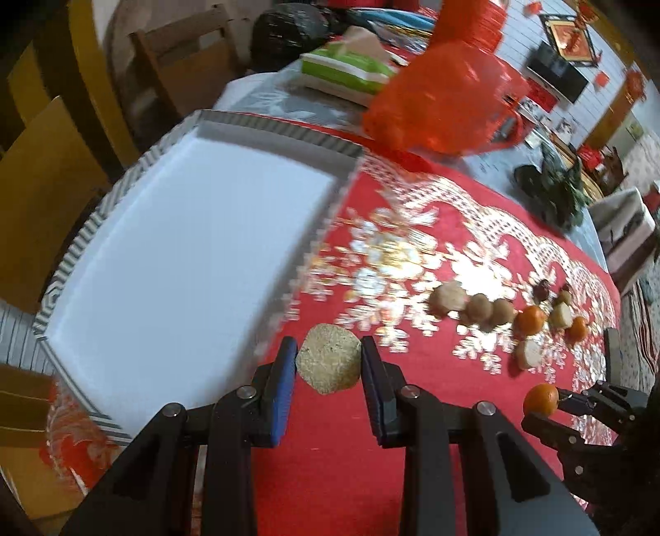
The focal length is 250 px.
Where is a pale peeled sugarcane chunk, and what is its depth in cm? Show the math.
Position in the image: (328, 358)
Endpoints: (316, 391), (345, 329)
Apparent size = √((345 − 316)² + (391 − 329)²) = 68 px
Actual size ≈ 3.2 cm
Depth = focal length × actual size / apparent size = 250 × 3.2 / 68 = 11.8 cm
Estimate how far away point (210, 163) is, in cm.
24.4
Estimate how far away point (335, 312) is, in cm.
19.6
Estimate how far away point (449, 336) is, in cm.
19.8
